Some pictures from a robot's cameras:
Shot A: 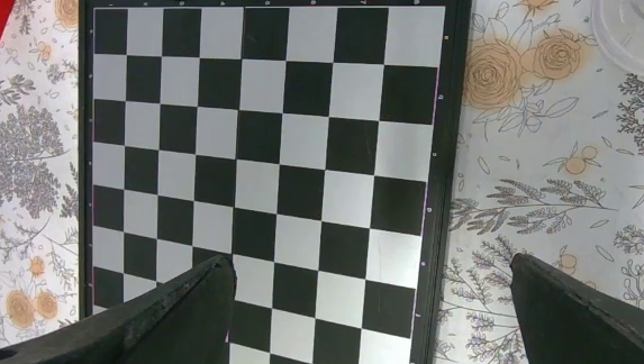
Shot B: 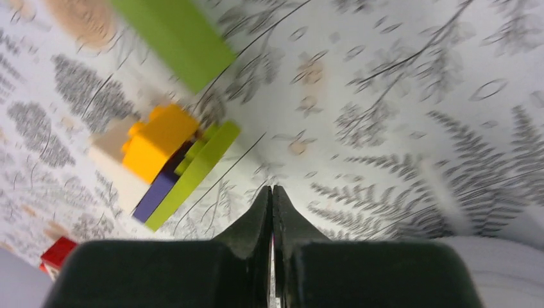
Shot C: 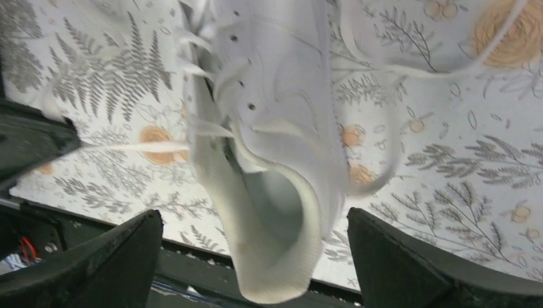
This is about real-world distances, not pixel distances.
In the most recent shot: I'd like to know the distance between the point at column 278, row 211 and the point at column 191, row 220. About 6.1 inches.
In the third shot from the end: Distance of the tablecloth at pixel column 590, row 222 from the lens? About 11.1 inches.
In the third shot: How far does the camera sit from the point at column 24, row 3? About 12.6 inches.
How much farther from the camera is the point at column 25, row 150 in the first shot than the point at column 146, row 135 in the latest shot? 6.4 inches.
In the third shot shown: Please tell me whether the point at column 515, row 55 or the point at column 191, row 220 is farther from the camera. The point at column 191, row 220.
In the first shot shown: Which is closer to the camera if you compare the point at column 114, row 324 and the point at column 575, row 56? The point at column 114, row 324.
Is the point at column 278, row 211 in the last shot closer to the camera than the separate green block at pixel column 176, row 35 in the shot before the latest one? No.
